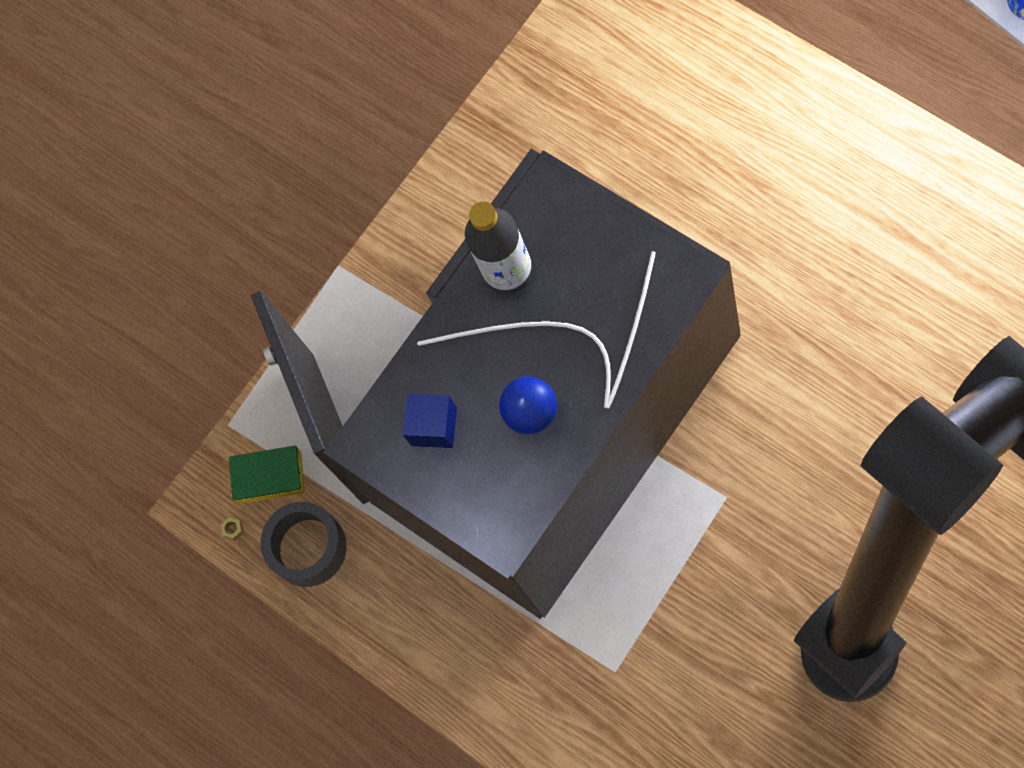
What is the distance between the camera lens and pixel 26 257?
3479 millimetres

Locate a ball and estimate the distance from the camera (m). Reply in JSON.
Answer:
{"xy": [527, 405], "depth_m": 2.260}

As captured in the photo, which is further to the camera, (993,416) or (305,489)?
(305,489)

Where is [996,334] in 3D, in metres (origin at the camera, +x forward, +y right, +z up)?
(2.535, 0.618, 0.063)

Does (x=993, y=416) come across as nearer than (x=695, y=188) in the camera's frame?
Yes

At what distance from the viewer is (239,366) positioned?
3.355 metres

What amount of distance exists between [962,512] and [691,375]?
2.098 feet

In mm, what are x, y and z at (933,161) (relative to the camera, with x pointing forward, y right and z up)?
(2616, 555, 293)

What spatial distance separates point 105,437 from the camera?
3.356m

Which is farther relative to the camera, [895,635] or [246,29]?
[246,29]

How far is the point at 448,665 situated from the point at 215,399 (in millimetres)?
981

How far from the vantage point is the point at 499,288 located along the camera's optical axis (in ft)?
7.732

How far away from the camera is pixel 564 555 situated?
242.6cm

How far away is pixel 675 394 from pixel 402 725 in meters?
0.935

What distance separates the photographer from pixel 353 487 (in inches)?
99.22

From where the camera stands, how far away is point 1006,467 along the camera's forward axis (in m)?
2.483

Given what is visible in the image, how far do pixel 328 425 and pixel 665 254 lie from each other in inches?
18.83

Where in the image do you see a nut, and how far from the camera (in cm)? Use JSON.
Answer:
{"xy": [228, 524], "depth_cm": 261.5}

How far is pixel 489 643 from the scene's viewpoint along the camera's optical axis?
2.521 m
